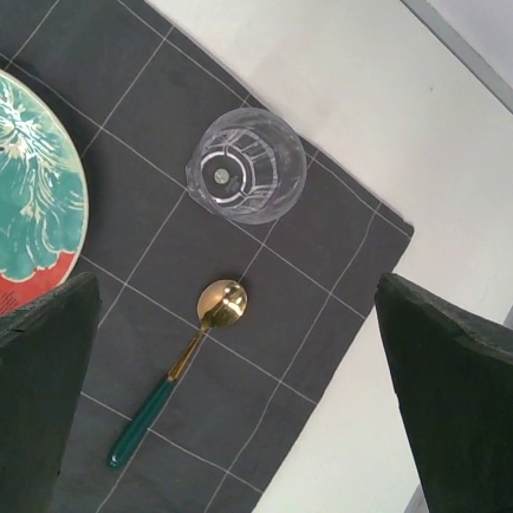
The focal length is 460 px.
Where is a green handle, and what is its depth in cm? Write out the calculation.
Pixel: (129, 439)
Opposite edges: (111, 466), (170, 381)
Apparent size = sqrt((170 - 111)**2 + (466 - 381)**2) = 103 px
True size ~ 8.4 cm
Distance from the camera = focal length * true size / apparent size = 460 * 8.4 / 103 = 37.5 cm
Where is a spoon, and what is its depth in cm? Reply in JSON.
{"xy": [221, 305], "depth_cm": 39.3}
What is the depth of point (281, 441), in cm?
43.8
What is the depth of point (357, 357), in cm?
46.5
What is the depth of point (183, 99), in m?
0.406
